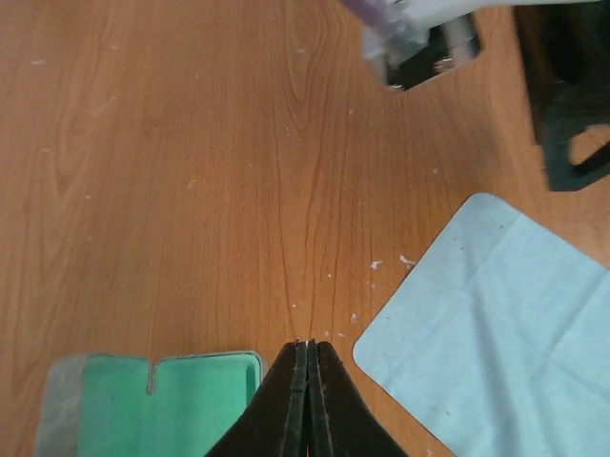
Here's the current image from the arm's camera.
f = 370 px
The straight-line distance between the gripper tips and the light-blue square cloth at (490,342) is 15cm.
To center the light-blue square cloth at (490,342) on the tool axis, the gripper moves 10cm right and 7cm down.
